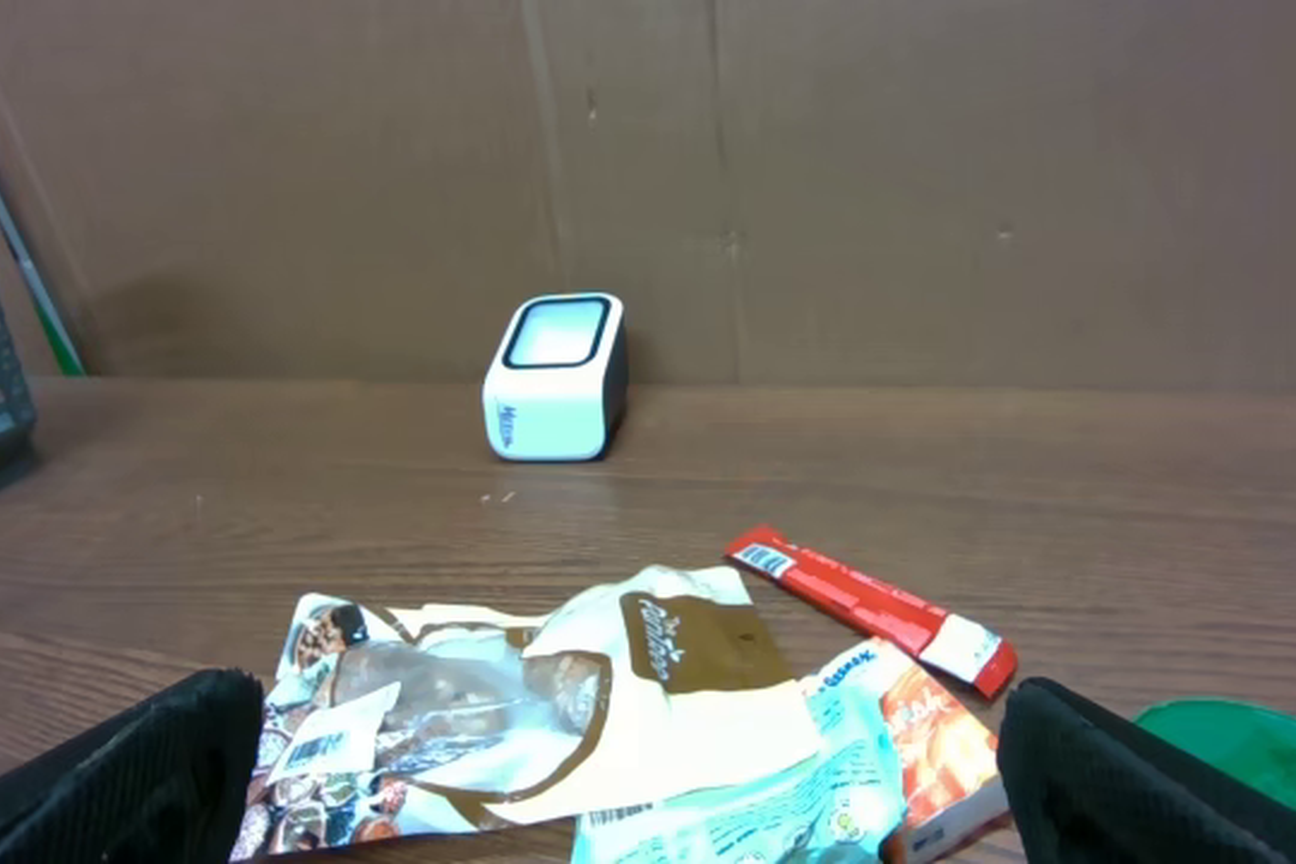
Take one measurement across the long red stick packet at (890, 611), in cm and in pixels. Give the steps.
Actual size ≈ 15.4 cm
Edge pixels: (745, 536), (1011, 675)
Apparent size = sqrt((1011 - 745)^2 + (675 - 536)^2) = 300 px
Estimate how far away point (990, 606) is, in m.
0.374
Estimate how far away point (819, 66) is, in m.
0.541
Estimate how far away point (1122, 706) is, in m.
0.310
